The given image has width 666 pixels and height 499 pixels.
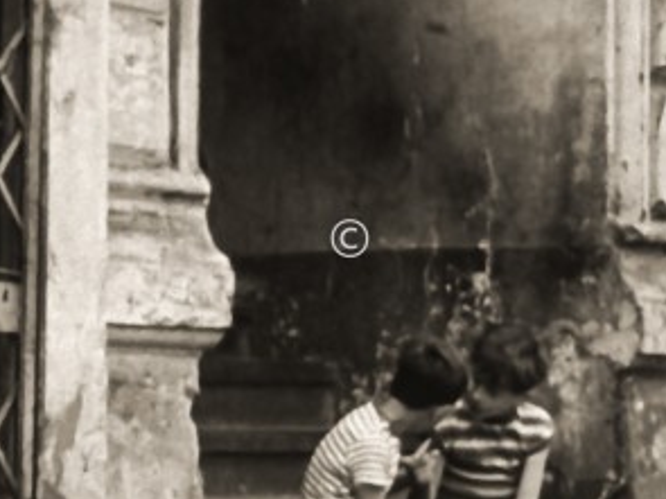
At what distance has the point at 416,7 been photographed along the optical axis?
9772 mm

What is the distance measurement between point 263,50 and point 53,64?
9.95 feet

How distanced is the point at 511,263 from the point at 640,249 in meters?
0.54

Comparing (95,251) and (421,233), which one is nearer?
(95,251)

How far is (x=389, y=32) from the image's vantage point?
982 centimetres

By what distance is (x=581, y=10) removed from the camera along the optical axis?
31.0ft

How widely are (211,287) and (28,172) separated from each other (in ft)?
2.92

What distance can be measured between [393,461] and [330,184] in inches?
90.6

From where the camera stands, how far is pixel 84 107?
7.27 m

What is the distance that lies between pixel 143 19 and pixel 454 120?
2193mm

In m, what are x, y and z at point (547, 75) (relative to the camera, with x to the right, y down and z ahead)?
(0.89, -0.72, 9.50)

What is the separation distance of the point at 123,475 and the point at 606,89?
298 cm

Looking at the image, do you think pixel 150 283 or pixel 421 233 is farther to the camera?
pixel 421 233

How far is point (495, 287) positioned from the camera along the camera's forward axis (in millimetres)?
9487

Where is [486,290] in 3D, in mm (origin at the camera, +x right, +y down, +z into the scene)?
(642, 170, 9503)

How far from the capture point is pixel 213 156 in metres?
10.3

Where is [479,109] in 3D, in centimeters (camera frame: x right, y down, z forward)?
(62, -59, 962)

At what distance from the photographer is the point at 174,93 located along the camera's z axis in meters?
7.89

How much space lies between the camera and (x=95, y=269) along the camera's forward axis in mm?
7242

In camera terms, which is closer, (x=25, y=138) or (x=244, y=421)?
(x=25, y=138)

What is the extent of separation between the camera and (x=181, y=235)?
776 centimetres
